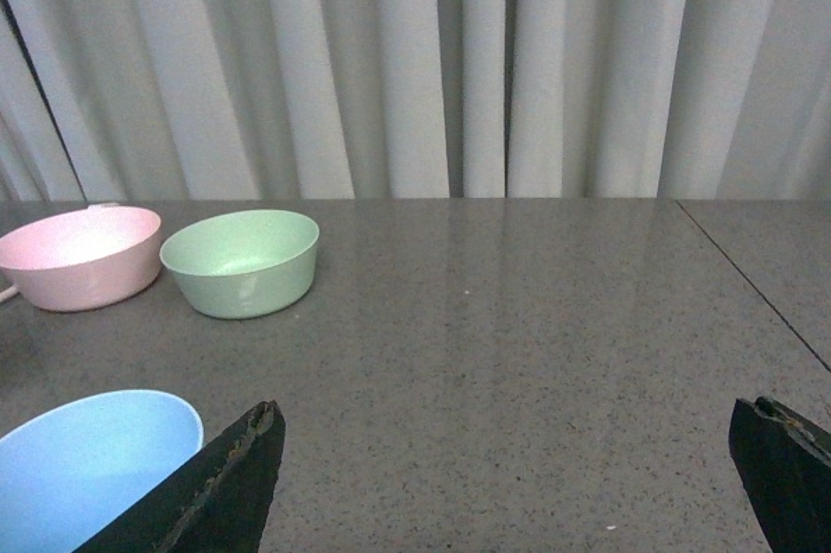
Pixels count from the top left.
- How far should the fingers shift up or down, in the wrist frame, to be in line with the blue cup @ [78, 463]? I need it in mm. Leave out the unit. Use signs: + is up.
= -103
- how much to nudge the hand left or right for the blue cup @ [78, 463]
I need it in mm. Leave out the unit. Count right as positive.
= -157
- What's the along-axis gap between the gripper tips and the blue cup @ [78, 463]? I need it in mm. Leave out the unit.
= 81
